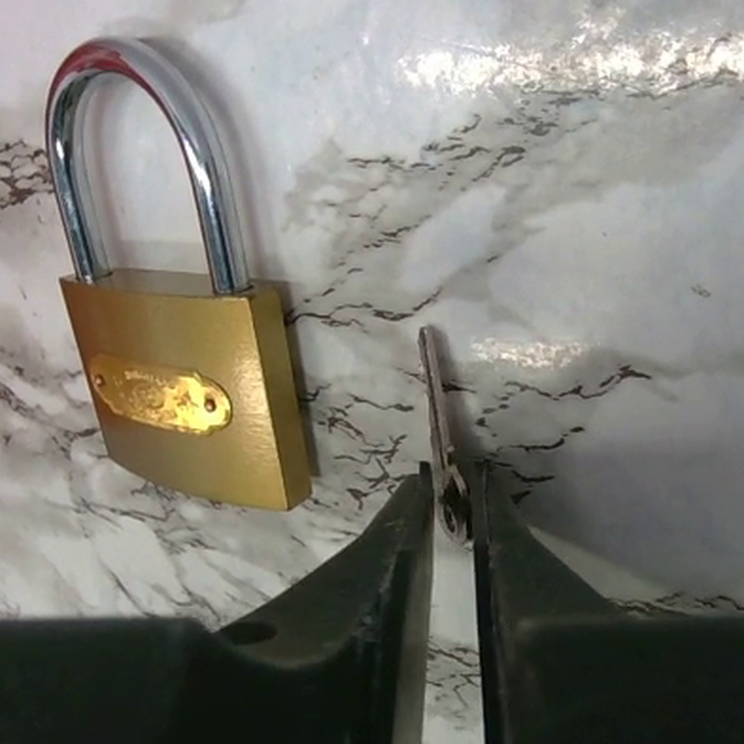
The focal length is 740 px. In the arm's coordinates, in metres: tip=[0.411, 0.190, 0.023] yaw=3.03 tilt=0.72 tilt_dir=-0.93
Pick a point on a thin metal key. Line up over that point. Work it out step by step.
Thin metal key: at (452, 499)
Where the gripper would land: (459, 488)
Offset right in the picture ≈ -0.002 m
Offset up in the picture ≈ -0.004 m
Picture right, in the arm's axes = (cos(yaw), sin(yaw)) = (cos(3.03), sin(3.03)) = (-0.994, 0.111)
Picture up, in the arm's axes = (-sin(yaw), cos(yaw)) = (-0.111, -0.994)
Move = offset right × picture right + offset up × picture up = -0.002 × (-0.994, 0.111) + (-0.004) × (-0.111, -0.994) = (0.002, 0.004) m
New position = tip + move = (0.411, 0.190) + (0.002, 0.004) = (0.413, 0.194) m
Length of the move = √(0.002² + 0.004²) = 0.004 m
Lined up before moving (within 0.02 m)? 0.004 < 0.02, so yes
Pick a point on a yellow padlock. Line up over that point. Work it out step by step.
Yellow padlock: at (184, 352)
Where the gripper would land: (459, 488)
Offset right in the picture ≈ -0.060 m
Offset up in the picture ≈ 0.023 m
Picture right, in the arm's axes = (cos(yaw), sin(yaw)) = (cos(3.03), sin(3.03)) = (-0.994, 0.111)
Picture up, in the arm's axes = (-sin(yaw), cos(yaw)) = (-0.111, -0.994)
Move = offset right × picture right + offset up × picture up = -0.060 × (-0.994, 0.111) + 0.023 × (-0.111, -0.994) = (0.057, -0.030) m
New position = tip + move = (0.411, 0.190) + (0.057, -0.030) = (0.468, 0.160) m
Length of the move = √(0.057² + (-0.030)²) = 0.064 m
Lined up before moving (within 0.02 m)? 0.064 ≥ 0.02, so no
